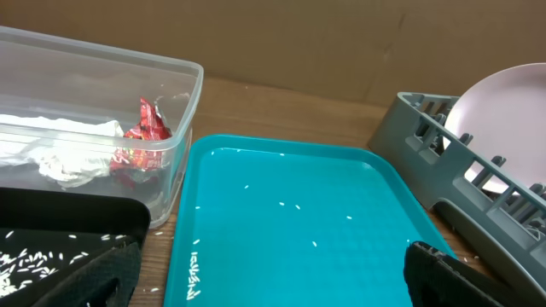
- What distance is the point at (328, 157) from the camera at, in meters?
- 0.439 m
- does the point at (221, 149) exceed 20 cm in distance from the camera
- Yes
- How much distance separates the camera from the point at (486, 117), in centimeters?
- 42.6 cm
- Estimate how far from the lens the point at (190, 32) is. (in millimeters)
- 541 mm
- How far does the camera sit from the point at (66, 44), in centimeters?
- 32.3 cm
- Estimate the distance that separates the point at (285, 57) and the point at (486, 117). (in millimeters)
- 372 mm
